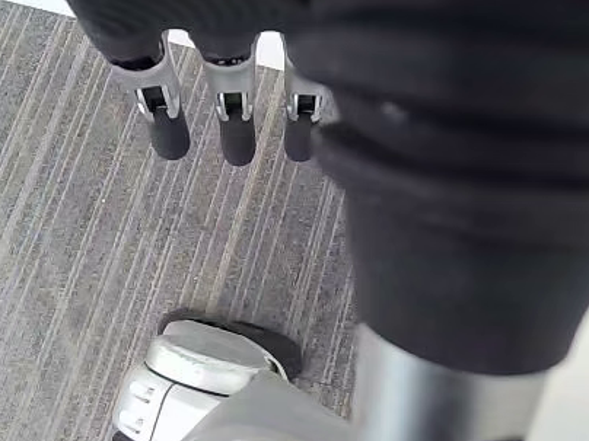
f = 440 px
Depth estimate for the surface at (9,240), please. 64.5cm
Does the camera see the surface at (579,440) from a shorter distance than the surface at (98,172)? Yes
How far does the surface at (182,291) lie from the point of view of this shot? 63.7cm
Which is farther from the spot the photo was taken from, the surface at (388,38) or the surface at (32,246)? The surface at (32,246)
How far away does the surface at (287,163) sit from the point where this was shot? 66.8cm
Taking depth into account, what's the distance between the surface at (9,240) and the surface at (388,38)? 72.3cm
